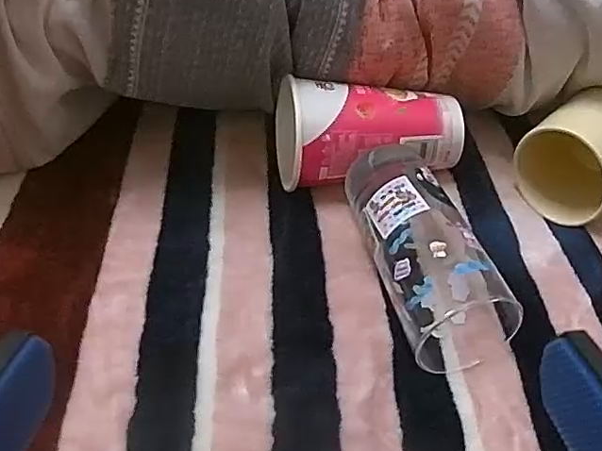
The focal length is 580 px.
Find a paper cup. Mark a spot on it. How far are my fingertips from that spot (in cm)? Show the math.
Where the fingertips would meet: at (296, 314), depth ≈ 13.1 cm
Paper cup: at (325, 121), depth ≈ 37.1 cm
Ahead = object depth - fingertip depth = 37.1 - 13.1 = 24.0 cm
Right of the fingertips ≈ 1.8 cm
Down from the fingertips ≈ -6.2 cm
Total distance = sqrt(ahead^2 + right^2 + down^2) = sqrt(24.0^2 + 1.8^2 + (-6.2)^2) = 24.9 cm
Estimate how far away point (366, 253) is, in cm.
36.0
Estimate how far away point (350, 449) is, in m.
0.257
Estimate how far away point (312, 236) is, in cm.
36.8
